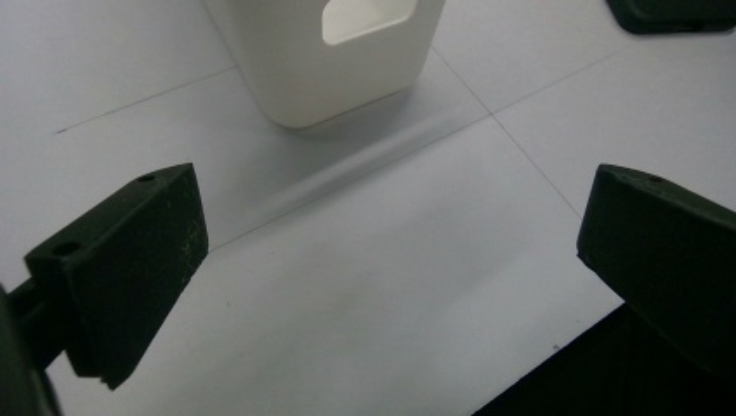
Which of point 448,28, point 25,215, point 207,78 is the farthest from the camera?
point 448,28

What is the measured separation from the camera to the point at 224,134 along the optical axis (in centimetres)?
18.7

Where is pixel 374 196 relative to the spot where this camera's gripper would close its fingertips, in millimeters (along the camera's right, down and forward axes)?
(-2, -1, 69)

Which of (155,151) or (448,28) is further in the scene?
(448,28)

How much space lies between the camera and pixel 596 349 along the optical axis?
153 mm

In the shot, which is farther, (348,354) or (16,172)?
(16,172)

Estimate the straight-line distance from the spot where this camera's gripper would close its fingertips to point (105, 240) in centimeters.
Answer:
6.8

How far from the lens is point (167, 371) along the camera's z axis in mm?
141

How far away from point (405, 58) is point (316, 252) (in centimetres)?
9.8

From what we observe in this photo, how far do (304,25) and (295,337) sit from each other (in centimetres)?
11.6

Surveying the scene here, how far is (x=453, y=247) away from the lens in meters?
0.169

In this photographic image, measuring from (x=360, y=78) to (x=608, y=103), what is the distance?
0.473ft

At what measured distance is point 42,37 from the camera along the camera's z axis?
207 mm

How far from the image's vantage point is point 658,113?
209mm

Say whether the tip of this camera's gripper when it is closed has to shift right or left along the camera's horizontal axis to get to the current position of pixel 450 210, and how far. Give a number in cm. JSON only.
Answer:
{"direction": "right", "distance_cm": 3.4}

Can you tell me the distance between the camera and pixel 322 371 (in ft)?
0.471

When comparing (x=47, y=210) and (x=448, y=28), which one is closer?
(x=47, y=210)

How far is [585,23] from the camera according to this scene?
9.35 inches

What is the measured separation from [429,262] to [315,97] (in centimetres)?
8.9

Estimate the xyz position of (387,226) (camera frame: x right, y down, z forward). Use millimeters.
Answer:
(9, 8, 171)

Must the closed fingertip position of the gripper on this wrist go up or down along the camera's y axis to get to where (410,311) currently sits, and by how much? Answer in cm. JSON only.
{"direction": "down", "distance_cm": 4.7}

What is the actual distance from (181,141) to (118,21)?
0.096 meters

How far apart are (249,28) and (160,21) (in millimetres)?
127

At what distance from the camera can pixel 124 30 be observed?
21.3cm

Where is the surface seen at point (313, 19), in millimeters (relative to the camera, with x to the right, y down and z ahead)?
(-19, -65, 129)

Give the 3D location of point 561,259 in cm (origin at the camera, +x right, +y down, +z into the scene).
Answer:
(8.7, 2.3, 16.9)

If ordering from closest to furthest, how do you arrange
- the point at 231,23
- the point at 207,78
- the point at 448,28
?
the point at 231,23, the point at 207,78, the point at 448,28
